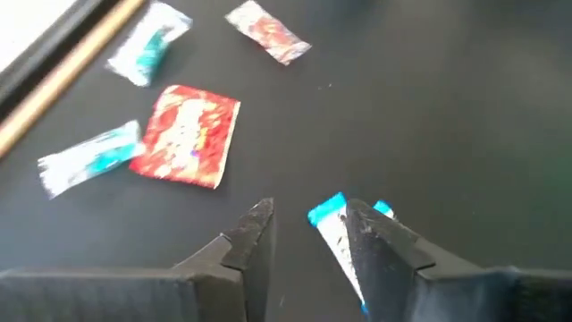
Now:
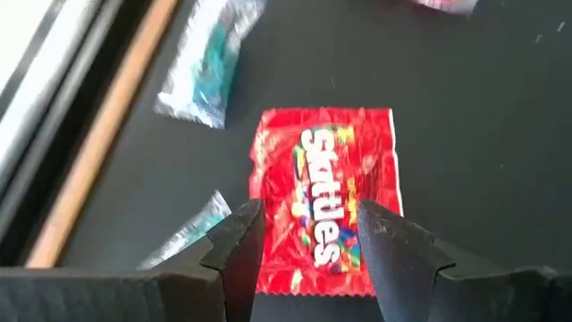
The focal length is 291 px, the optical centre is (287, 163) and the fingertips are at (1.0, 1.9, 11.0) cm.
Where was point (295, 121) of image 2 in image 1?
[186, 93]
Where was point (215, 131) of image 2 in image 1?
[139, 87]
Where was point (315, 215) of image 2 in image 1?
[179, 141]
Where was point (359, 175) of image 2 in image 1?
[209, 128]
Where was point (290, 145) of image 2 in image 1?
[178, 105]
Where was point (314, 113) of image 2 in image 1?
[198, 92]
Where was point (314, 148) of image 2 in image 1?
[191, 109]
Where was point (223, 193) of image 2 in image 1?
[135, 121]
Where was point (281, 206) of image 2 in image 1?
[162, 134]
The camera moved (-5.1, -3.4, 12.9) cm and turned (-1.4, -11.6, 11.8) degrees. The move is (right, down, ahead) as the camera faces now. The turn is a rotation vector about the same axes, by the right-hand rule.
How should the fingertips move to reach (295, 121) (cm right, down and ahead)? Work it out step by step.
Match in image 1: (186, 93)
Lens distortion: small
Corrected for the turn = (186, 93) rotated by (1.4, 11.6, -11.8) degrees = (236, 105)
Parallax in x = 236 - 295 = -59 px
Pixels from centre = 236 - 287 = -51 px
Depth = (focal length × move right - pixels from centre × move ahead) / parallax = (291 × (-5.1) - (-51) × 12.9) / (-59) = (-1484.1 - (-657.9)) / (-59) = -826.2 / (-59) = 14.0 cm
Right of the camera = (x - centre x) × depth / focal length = (295 - 287) × 14.0 / 291 = 0.4 cm
Down from the camera = (y - centre y) × depth / focal length = (121 - 163) × 14.0 / 291 = -2.0 cm
From the fingertips = (right, down, depth) - fingertips = (0.4, -2.0, 14.0) - (1.0, 1.9, 11.0) = (-0.6, -3.9, 3.0) cm
If I closed now, would that point be between the fingertips? no
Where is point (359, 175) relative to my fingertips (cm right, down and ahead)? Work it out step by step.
Match in image 1: (209, 128)
Lens distortion: small
Corrected for the turn = (209, 128) rotated by (1.4, 11.6, -11.8) degrees = (263, 132)
Parallax in x = 263 - 359 = -96 px
Pixels from centre = 263 - 287 = -24 px
Depth = (focal length × move right - pixels from centre × move ahead) / parallax = (291 × (-5.1) - (-24) × 12.9) / (-96) = (-1484.1 - (-309.6)) / (-96) = -1174.5 / (-96) = 12.2 cm
Right of the camera = (x - centre x) × depth / focal length = (359 - 287) × 12.2 / 291 = 3.0 cm
Down from the camera = (y - centre y) × depth / focal length = (175 - 163) × 12.2 / 291 = 0.5 cm
From the fingertips = (right, down, depth) - fingertips = (3.0, 0.5, 12.2) - (1.0, 1.9, 11.0) = (2.0, -1.4, 1.2) cm
If I closed now, would that point be between the fingertips? no
